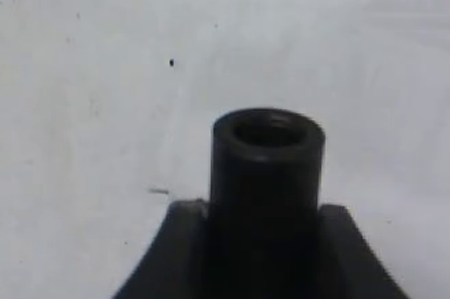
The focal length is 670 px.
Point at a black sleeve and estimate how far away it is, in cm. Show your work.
Position in the image: (268, 156)
Opposite edges: (210, 221), (315, 226)
Apparent size = √((315 - 210)² + (226 - 221)²) = 105 px
Actual size ≈ 1.7 cm
Depth = focal length × actual size / apparent size = 670 × 1.7 / 105 = 10.8 cm
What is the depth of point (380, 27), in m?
0.239
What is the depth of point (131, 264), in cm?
23.2
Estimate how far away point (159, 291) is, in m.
0.087
